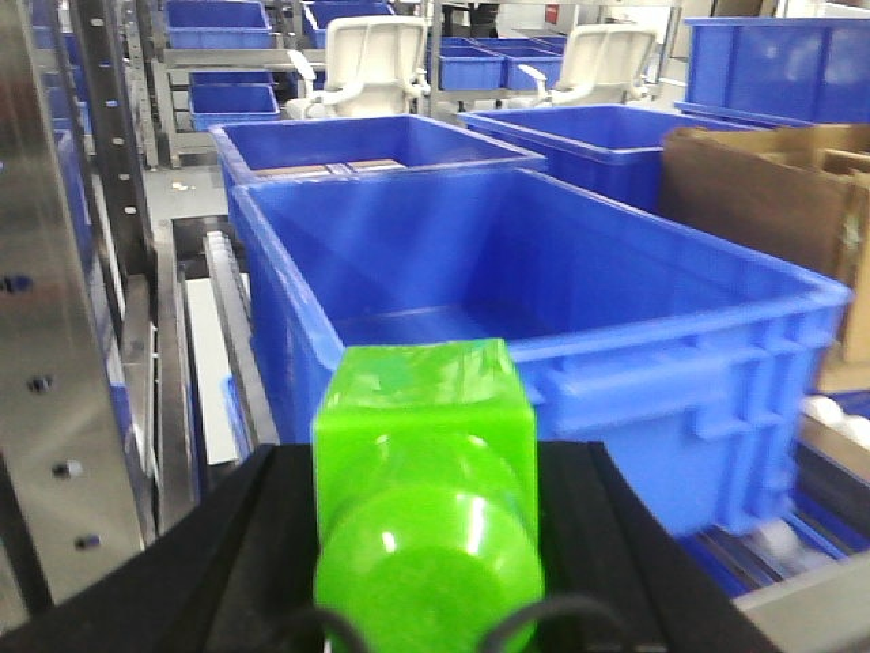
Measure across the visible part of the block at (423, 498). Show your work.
Physical size ≈ 3.2 cm
Edge pixels: (316, 504), (537, 492)
Size in pixels = √((537 − 316)² + (504 − 492)²) = 221 px
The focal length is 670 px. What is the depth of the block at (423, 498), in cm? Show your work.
Depth = focal length × physical size ÷ size in pixels = 670 × 3.2 ÷ 221 = 9.7 cm
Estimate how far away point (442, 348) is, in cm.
12.0
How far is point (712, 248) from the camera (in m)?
0.489
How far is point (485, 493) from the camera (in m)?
0.089
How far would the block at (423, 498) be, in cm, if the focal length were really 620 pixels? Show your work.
Depth = focal length × physical size ÷ size in pixels = 620 × 3.2 ÷ 221 = 9.0 cm
